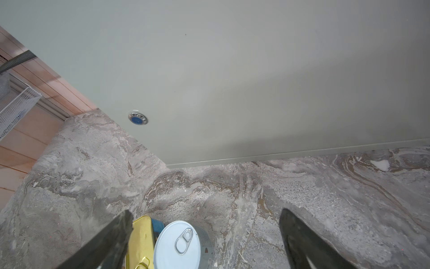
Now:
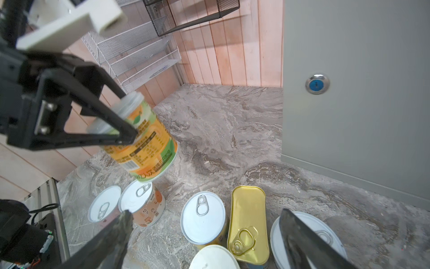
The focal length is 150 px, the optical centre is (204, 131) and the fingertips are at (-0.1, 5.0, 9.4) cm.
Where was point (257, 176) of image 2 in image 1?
[154, 194]
